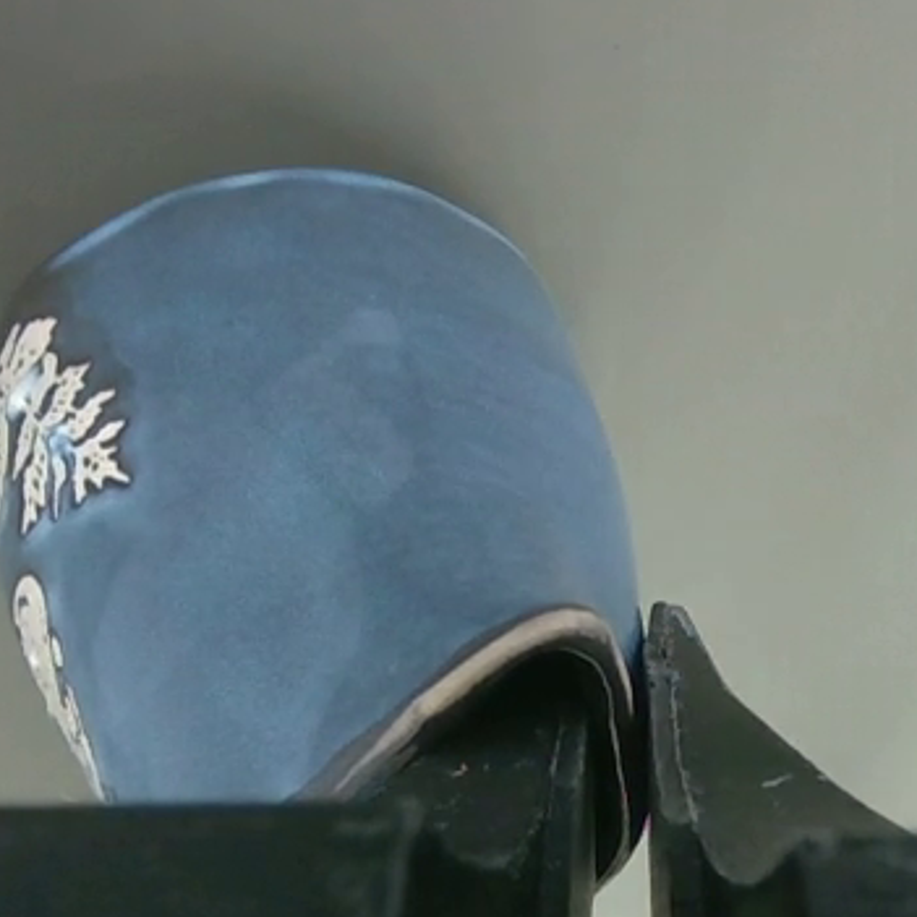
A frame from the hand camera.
(1) left or right for the blue mug
Solution: left
